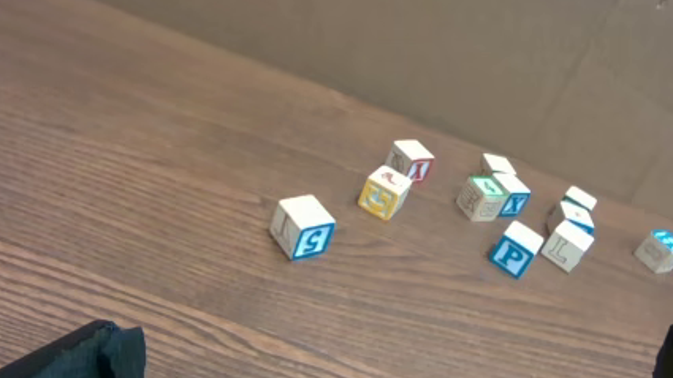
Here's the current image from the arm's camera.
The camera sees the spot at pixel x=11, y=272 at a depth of 29 cm.
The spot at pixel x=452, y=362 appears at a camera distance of 33 cm.
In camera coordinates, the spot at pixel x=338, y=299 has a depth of 34 cm.
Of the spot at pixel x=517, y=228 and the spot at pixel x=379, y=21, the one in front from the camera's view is the spot at pixel x=517, y=228.
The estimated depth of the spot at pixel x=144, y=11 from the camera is 64 cm.
